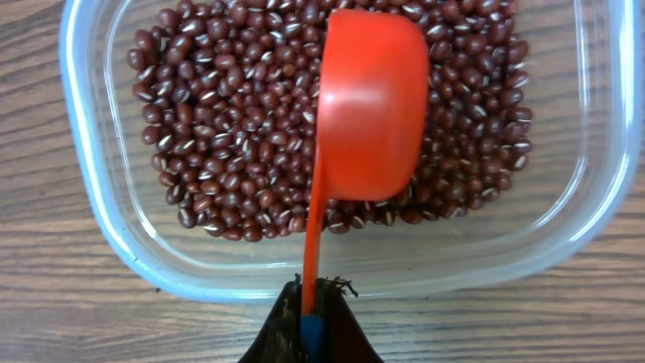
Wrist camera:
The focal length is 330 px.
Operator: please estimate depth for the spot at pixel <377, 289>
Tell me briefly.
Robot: The depth of the spot at pixel <377, 289> is 17.2 cm.
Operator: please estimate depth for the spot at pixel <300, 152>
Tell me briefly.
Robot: The depth of the spot at pixel <300, 152> is 13.9 cm.
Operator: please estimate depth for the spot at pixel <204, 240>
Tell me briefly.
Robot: The depth of the spot at pixel <204, 240> is 17.8 cm.
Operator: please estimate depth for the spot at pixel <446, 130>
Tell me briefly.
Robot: The depth of the spot at pixel <446, 130> is 13.3 cm.
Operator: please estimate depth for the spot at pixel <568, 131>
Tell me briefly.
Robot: The depth of the spot at pixel <568, 131> is 15.2 cm.
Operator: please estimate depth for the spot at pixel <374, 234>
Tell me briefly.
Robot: The depth of the spot at pixel <374, 234> is 16.8 cm.
